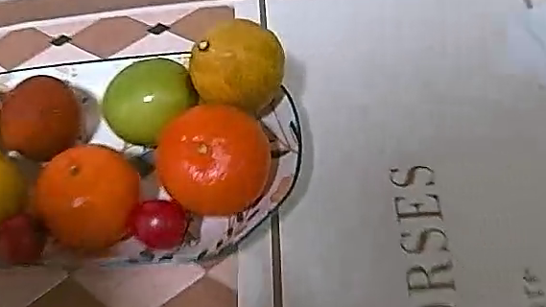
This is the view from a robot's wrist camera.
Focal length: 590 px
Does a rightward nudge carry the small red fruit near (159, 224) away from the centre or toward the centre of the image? toward the centre
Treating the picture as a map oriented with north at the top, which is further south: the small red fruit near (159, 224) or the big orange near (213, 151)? the small red fruit
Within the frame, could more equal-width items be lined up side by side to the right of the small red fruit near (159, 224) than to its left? yes
